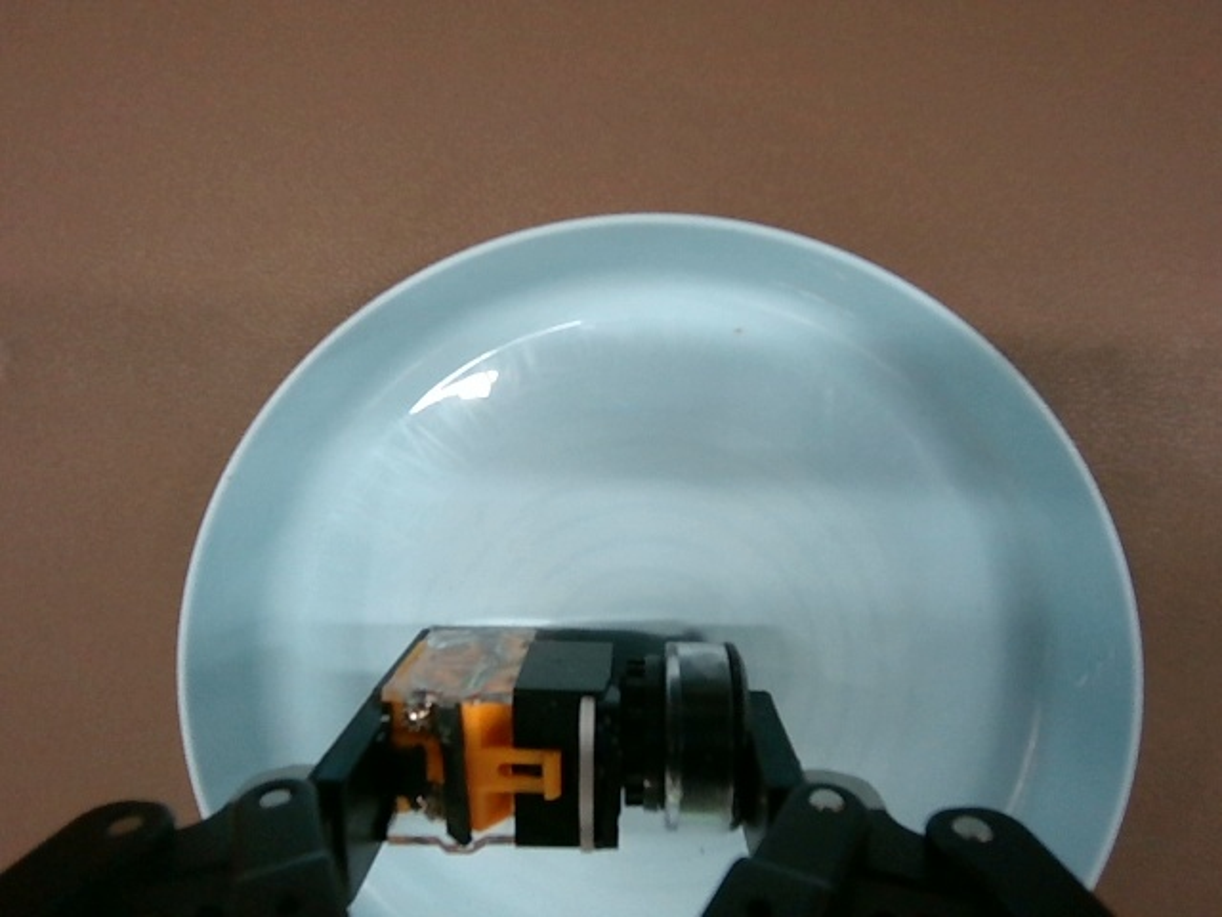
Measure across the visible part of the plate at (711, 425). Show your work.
True size ≈ 17.2 cm
Edges: (214, 496), (1126, 567)
Size in pixels = √((1126 − 214)² + (567 − 496)²) = 915 px
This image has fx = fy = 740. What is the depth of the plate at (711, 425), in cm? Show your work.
Depth = focal length × true size / size in pixels = 740 × 17.2 / 915 = 13.9 cm
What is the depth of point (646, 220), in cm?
13.3
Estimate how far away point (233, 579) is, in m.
0.149
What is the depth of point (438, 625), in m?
0.158
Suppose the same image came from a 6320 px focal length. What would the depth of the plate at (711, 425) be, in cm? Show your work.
Depth = focal length × true size / size in pixels = 6320 × 17.2 / 915 = 118.8 cm
